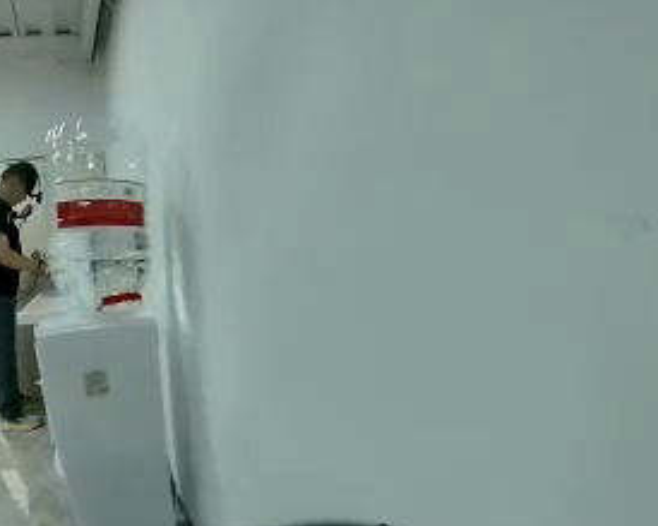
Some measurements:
Looking at this photo, what's the depth of point x=507, y=519?
Options: 23 inches | 8 inches | 14 inches
Answer:
8 inches
Camera distance of point x=267, y=488?
Options: 10 inches | 39 inches | 20 inches
Answer:
20 inches
Please report the distance between the lens and point x=58, y=272.
Options: 30 inches | 47 inches | 19 inches
Answer:
30 inches
Guess how far point x=486, y=198 is from the lens.
Options: 5 inches | 10 inches
Answer:
10 inches
Distance from camera: which is greater, point x=298, y=193 or point x=575, y=517?
Options: point x=298, y=193 | point x=575, y=517
Answer:
point x=298, y=193
How far into the scene is point x=399, y=275, counting from the camera?
Options: 13 inches | 6 inches
Answer:
13 inches
